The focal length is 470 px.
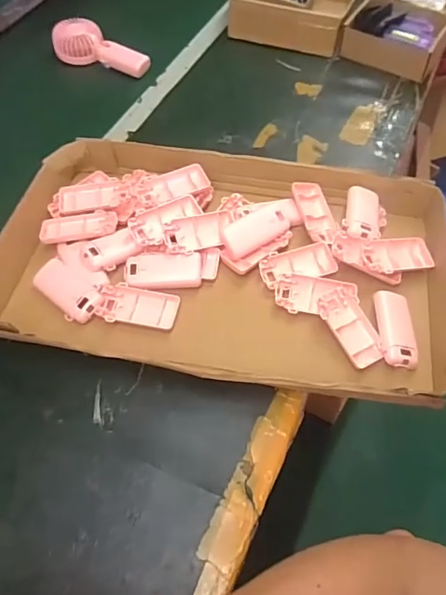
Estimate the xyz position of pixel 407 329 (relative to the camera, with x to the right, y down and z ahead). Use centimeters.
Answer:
(21.2, 3.6, 52.8)

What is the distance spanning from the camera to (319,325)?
541 mm

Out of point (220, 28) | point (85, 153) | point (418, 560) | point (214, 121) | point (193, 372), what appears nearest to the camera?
point (418, 560)

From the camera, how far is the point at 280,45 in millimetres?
853

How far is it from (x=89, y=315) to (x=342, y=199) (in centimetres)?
36.5

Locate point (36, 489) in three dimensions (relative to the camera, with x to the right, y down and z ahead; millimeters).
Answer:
(-182, 187, 463)

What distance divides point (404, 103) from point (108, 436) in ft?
2.28

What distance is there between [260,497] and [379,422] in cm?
75.5

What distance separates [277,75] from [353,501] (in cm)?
93.2

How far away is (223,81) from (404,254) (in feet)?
1.50

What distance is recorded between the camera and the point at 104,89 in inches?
33.88

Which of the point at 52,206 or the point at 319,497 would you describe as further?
the point at 319,497

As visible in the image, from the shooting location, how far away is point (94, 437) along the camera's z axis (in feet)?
1.60

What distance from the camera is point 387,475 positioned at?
107.5 cm

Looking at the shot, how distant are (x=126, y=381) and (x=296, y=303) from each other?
0.22 meters

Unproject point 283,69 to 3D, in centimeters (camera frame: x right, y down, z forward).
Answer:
(10.8, -40.6, 83.3)

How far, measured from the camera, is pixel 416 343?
528mm

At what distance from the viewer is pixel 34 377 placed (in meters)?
0.52

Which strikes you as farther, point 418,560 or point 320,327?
point 320,327

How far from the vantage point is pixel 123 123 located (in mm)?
760

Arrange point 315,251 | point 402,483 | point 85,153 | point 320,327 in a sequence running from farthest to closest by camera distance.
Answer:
point 402,483 > point 85,153 > point 315,251 > point 320,327

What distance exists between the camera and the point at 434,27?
0.82m

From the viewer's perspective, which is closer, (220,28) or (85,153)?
(85,153)
